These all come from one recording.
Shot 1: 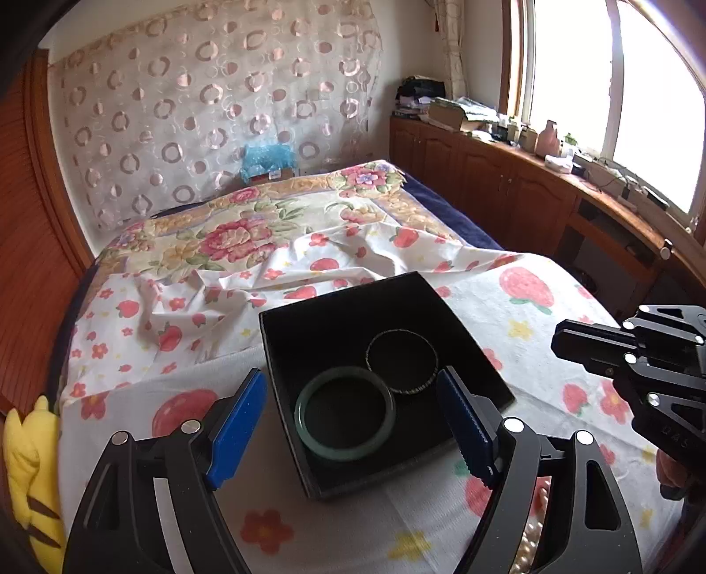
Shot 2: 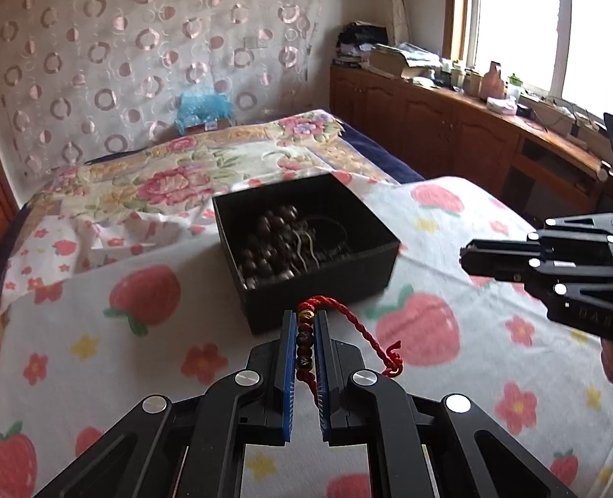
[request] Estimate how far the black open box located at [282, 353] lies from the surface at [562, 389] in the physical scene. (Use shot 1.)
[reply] Around 251 mm
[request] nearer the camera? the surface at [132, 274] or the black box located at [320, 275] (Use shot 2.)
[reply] The black box located at [320, 275]
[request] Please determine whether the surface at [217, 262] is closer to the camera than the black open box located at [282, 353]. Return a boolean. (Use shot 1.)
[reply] False
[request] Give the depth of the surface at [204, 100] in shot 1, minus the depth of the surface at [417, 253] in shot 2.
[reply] 864 mm
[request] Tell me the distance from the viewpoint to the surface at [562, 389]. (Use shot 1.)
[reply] Around 188 mm
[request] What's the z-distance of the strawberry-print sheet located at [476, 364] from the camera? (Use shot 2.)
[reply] Around 203 mm
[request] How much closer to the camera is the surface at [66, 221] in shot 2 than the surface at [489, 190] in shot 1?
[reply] 545 mm
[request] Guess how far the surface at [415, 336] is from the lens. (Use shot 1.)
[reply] Around 221 mm
